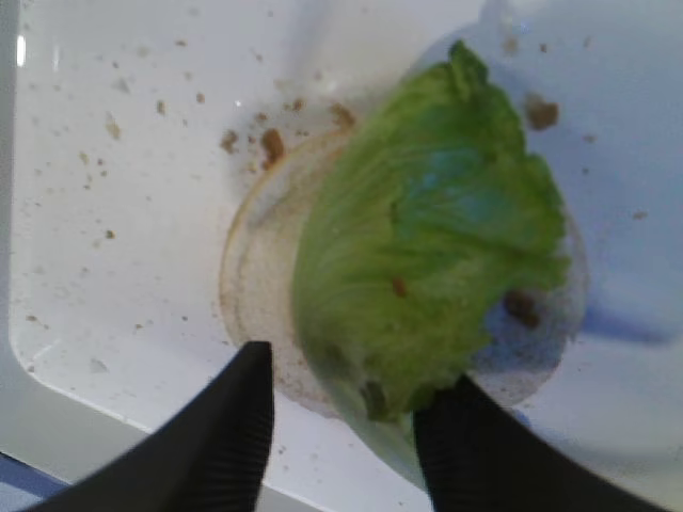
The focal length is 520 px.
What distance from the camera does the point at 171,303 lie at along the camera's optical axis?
0.165 metres

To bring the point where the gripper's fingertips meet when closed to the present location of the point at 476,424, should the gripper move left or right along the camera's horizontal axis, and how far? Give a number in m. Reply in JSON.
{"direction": "right", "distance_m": 0.021}

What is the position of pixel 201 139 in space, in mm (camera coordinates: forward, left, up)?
(138, 38, 27)

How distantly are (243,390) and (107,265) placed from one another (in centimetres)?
9.3

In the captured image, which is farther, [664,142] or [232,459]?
[664,142]

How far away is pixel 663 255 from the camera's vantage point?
124mm

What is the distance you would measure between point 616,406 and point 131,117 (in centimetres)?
15.3

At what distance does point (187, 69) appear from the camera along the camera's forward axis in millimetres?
131

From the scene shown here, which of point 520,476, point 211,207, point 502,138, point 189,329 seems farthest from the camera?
point 189,329

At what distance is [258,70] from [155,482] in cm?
9.4

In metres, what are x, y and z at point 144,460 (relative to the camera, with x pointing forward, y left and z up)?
(0.073, 0.028, -0.030)

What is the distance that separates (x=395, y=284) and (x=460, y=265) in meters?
0.013

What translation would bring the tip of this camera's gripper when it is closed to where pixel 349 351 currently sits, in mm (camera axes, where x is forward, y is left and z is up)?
(-10, -1, 10)

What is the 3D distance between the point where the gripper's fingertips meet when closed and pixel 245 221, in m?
0.047

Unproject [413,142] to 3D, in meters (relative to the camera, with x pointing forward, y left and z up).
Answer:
(0.098, -0.013, 0.018)

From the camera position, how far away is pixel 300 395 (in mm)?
152

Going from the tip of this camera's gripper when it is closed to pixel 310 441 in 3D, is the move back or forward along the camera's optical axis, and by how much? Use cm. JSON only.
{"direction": "forward", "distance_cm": 5.8}

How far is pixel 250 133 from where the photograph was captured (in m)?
0.134

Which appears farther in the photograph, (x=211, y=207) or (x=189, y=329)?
(x=189, y=329)

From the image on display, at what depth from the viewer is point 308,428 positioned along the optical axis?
0.175 m

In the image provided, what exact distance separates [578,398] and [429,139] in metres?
0.093

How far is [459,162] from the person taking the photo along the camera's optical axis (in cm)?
9.6

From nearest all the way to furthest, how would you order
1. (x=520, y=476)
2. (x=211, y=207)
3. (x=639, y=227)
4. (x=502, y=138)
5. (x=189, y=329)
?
1. (x=520, y=476)
2. (x=502, y=138)
3. (x=639, y=227)
4. (x=211, y=207)
5. (x=189, y=329)

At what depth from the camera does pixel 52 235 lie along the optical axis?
0.164 m

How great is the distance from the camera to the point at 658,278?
0.414 ft

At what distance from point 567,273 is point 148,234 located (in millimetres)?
115

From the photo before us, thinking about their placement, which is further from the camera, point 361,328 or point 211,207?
point 211,207
